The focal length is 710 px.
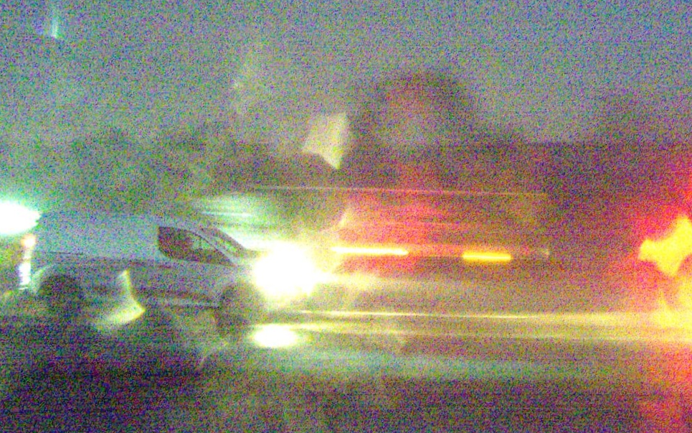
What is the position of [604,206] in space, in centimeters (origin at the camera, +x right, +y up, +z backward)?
(2218, 91, -5825)

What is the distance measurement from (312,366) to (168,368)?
140 cm

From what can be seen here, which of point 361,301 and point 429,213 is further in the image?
point 429,213

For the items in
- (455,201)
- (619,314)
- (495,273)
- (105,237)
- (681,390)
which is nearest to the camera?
(681,390)

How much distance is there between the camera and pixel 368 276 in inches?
950

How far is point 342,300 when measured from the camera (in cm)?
1655

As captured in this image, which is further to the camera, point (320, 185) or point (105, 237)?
point (320, 185)

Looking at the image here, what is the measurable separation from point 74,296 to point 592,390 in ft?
31.2

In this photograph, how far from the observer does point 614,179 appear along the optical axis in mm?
58776

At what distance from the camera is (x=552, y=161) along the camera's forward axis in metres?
66.0

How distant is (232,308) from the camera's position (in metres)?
13.9

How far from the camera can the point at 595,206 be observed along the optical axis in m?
60.2

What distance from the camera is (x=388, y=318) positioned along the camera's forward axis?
41.4 feet

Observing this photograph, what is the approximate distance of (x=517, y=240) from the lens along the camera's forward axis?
35.5 m

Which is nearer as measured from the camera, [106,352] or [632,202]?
[106,352]

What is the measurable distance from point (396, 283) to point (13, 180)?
13081mm

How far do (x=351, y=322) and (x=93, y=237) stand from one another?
4.80 meters

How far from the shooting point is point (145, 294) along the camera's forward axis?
13.0 meters

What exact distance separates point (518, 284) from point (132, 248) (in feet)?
46.5

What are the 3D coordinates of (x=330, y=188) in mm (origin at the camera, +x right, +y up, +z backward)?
(-678, 1351, -36542)

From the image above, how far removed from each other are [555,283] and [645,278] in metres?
3.18

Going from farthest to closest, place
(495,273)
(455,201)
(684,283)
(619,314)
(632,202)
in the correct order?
(632,202) > (455,201) > (495,273) > (684,283) > (619,314)

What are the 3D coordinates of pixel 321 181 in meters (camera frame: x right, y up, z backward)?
(-1.12, 1.70, -36.62)
